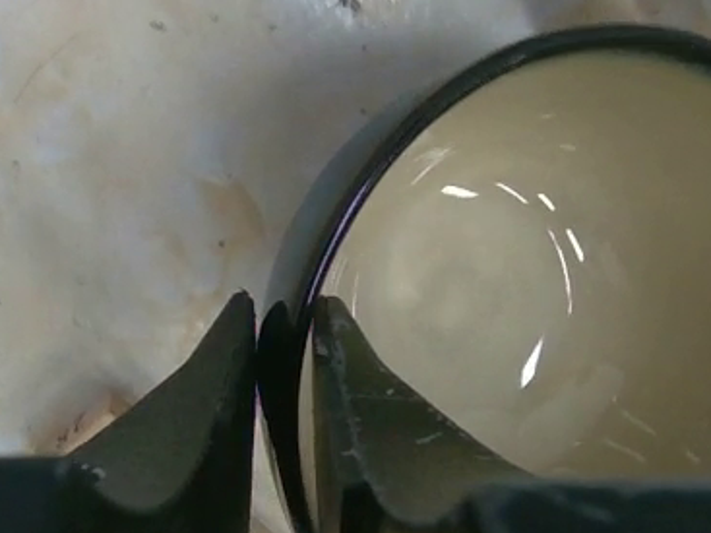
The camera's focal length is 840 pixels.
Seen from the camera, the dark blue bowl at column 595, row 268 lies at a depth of 19.9 cm.
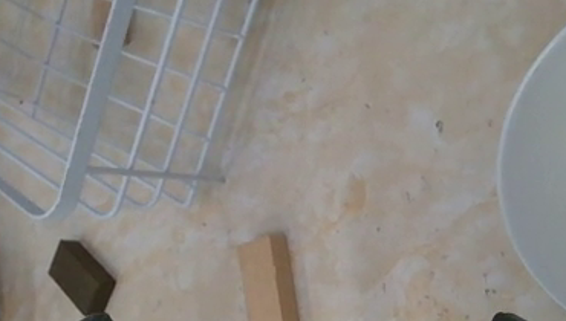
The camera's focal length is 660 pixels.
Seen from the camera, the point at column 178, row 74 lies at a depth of 43.5 cm.
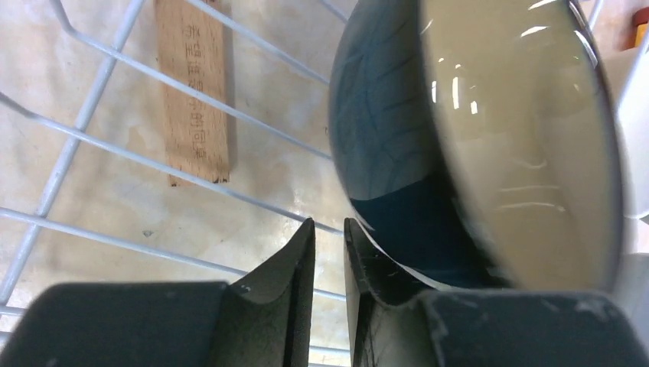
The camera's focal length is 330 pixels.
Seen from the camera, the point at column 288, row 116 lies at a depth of 16.7 cm.
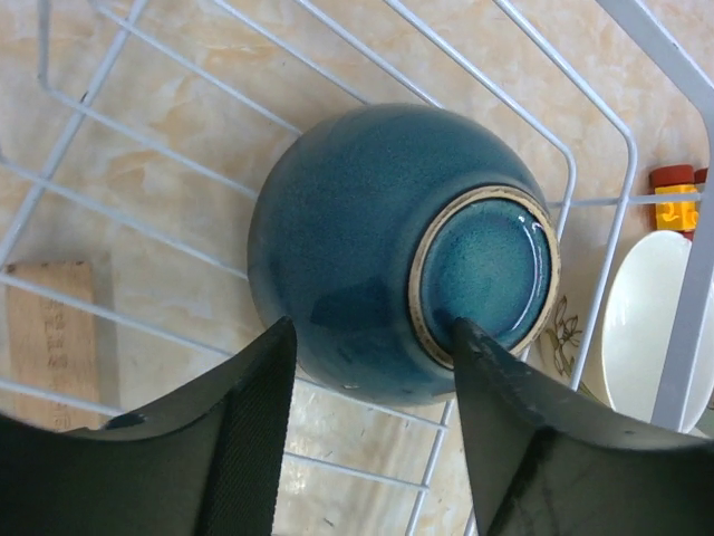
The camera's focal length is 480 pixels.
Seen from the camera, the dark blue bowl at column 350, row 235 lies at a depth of 14.7 cm.
